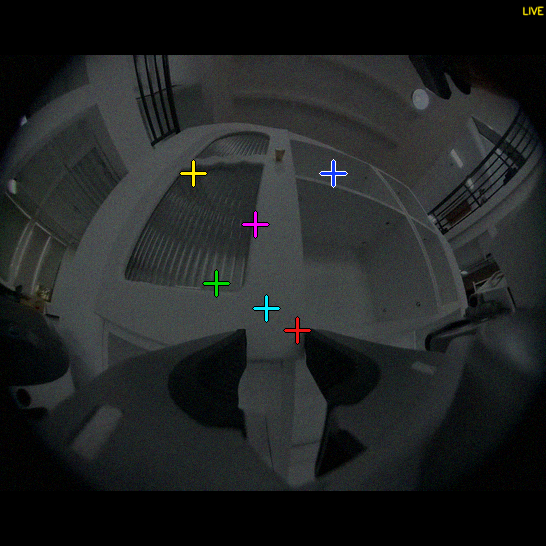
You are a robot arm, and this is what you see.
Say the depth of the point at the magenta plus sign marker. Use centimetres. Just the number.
12.8

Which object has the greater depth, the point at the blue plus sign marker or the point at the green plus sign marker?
point at the blue plus sign marker

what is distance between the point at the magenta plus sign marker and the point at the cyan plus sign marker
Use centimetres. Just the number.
8.5

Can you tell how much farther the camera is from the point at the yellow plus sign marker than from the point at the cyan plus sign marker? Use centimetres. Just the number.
8.9

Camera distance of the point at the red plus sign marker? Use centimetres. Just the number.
10.3

